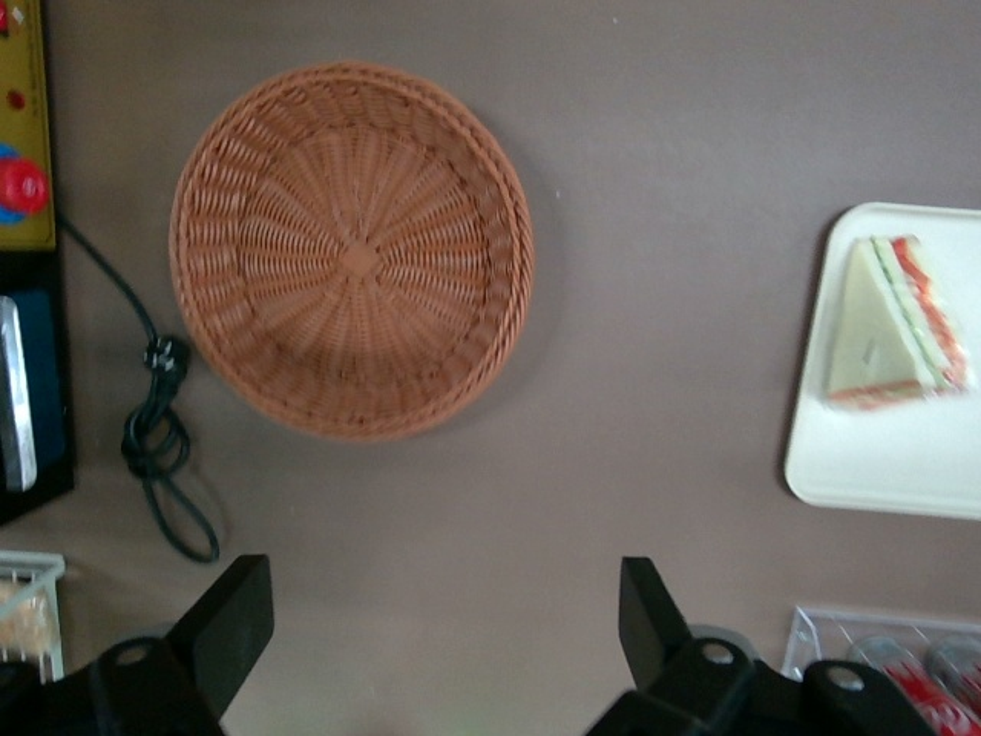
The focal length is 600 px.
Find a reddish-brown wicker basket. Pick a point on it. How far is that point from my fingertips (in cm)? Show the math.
Where the fingertips would meet: pixel (450, 566), depth ≈ 16.3 cm
Reddish-brown wicker basket: pixel (354, 255), depth ≈ 50.6 cm
Forward = object depth − fingertip depth = 50.6 − 16.3 = 34.3 cm
Right of the fingertips ≈ -10.7 cm
Down from the fingertips ≈ -15.5 cm
Total distance = √(forward² + right² + down²) = √(34.3² + (-10.7)² + (-15.5)²) = 39.1 cm
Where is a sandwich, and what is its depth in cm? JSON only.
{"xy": [897, 322], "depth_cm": 45.2}
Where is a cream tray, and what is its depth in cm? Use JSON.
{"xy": [906, 459], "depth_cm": 53.4}
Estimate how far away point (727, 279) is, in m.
0.51
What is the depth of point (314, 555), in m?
0.58
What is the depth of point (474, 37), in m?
0.48
